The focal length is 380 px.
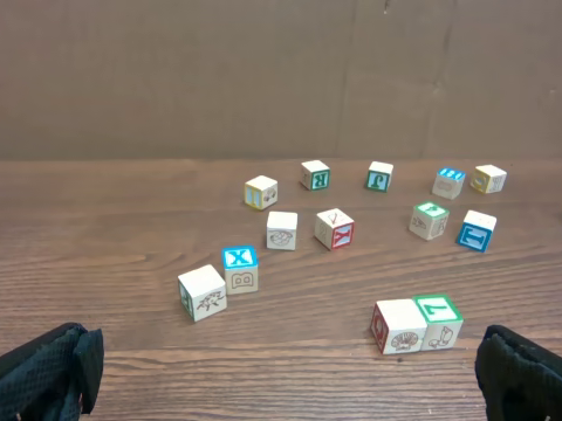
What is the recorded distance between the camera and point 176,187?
20.57 inches

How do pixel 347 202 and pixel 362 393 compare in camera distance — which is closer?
pixel 362 393

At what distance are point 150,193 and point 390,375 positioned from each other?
37.1cm

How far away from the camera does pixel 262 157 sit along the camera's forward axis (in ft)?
2.06

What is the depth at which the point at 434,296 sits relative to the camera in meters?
0.31

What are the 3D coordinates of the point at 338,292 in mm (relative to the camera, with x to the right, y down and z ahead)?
(54, 77, 354)

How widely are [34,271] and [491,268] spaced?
456 mm

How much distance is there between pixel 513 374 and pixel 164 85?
577 millimetres

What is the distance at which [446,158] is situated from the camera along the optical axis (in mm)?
647

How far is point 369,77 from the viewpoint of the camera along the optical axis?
1.873ft

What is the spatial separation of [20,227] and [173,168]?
0.22 m

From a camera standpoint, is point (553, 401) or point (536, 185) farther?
point (536, 185)

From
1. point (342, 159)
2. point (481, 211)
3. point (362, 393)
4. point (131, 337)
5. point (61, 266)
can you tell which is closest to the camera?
point (362, 393)

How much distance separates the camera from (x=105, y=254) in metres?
0.39

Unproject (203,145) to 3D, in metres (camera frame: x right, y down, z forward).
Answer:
(-0.126, -0.105, 0.614)

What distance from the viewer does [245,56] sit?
1.796 feet

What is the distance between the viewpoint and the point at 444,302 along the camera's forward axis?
30.4cm
